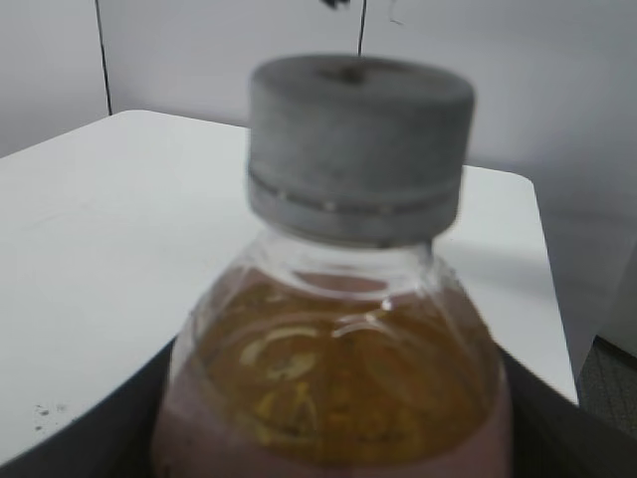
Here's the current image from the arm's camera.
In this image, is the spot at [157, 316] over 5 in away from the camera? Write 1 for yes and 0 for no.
1
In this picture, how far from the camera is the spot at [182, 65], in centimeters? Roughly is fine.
70 cm
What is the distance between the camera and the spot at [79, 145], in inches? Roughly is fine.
24 in
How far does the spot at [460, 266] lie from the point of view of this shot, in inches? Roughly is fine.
16 in
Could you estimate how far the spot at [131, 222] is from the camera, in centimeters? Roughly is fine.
45 cm
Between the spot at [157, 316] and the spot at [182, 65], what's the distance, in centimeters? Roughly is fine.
47 cm
